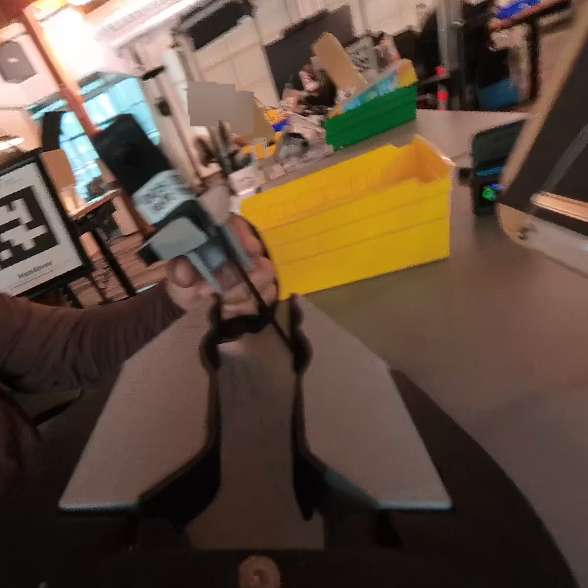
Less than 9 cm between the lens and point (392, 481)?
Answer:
yes
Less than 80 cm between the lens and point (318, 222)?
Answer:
yes
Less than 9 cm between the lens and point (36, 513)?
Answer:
yes
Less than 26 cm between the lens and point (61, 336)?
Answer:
no
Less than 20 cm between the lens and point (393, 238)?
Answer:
no
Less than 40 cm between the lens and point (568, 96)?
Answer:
yes
